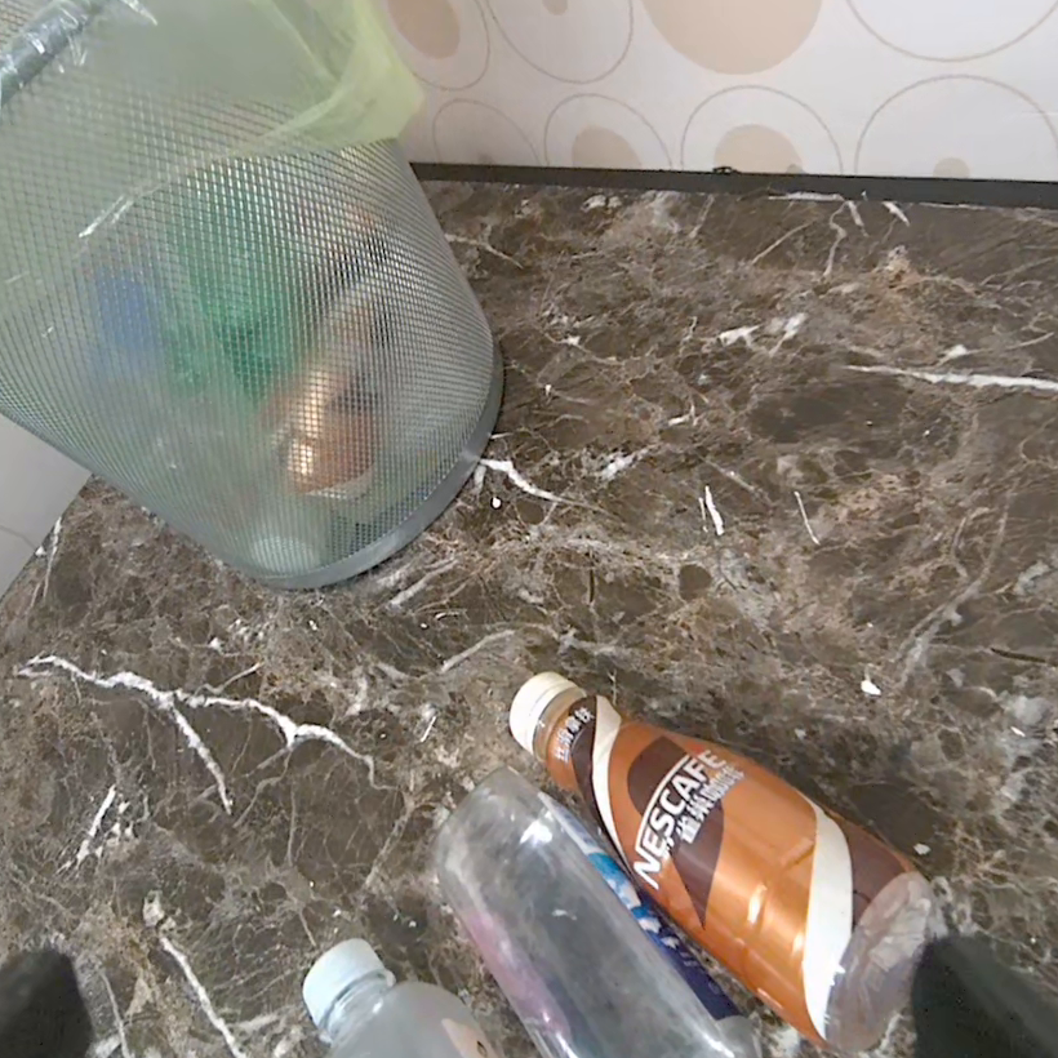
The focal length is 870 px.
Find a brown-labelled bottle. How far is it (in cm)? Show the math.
Position in the image: (796, 897)
Edges: (661, 908), (774, 776)
Apparent size = √((774 − 661)² + (908 − 776)²) = 174 px
Real size ≈ 5.5 cm
Distance = focal length × real size ÷ apparent size = 870 × 5.5 ÷ 174 = 27.5 cm
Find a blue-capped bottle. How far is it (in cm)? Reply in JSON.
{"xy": [649, 1047], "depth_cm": 26.0}
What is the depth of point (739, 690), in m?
0.358
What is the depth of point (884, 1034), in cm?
27.8
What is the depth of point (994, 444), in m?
0.363
